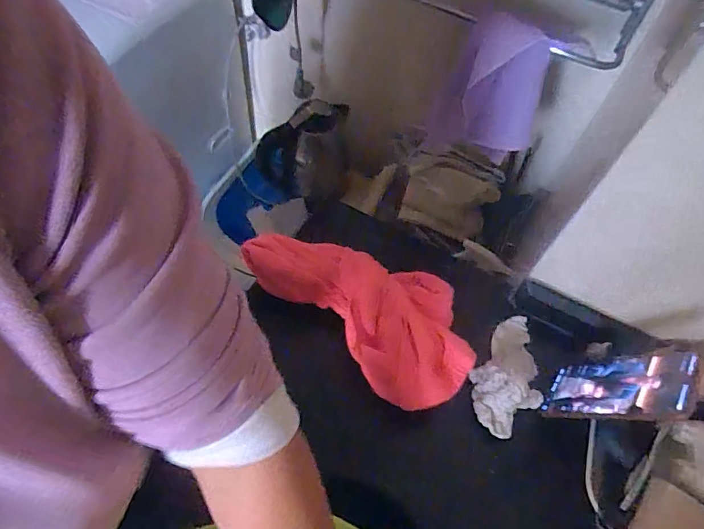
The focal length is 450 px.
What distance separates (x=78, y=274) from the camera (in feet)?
0.564

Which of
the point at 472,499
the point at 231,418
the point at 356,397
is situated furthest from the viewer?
the point at 356,397

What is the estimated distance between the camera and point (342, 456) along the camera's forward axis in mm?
473

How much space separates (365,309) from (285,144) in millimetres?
558

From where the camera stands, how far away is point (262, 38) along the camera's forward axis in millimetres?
977

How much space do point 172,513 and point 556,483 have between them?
0.375 metres

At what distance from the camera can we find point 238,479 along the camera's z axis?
1.034 ft

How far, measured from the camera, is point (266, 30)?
95.4 centimetres

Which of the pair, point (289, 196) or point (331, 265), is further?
point (289, 196)

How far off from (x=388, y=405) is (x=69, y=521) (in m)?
0.338

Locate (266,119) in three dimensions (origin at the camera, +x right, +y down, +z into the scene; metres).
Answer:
(-0.209, -0.354, 1.099)

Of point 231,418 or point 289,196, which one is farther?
point 289,196

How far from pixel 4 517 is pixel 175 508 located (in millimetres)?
234

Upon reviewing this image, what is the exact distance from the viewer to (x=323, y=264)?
21.01 inches

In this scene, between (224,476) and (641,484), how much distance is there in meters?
0.407

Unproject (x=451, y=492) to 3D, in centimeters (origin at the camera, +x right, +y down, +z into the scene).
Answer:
(10.2, 23.3, 45.9)

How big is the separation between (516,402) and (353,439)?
0.595ft

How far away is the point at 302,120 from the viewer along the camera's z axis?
0.904 meters

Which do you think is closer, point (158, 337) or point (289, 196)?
point (158, 337)

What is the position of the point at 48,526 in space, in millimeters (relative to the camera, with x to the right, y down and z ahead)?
(-151, 130, 223)

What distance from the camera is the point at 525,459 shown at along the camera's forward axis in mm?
473

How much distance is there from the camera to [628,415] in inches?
16.51

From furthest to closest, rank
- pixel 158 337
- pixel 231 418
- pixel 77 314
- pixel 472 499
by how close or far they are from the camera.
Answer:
pixel 472 499, pixel 231 418, pixel 158 337, pixel 77 314
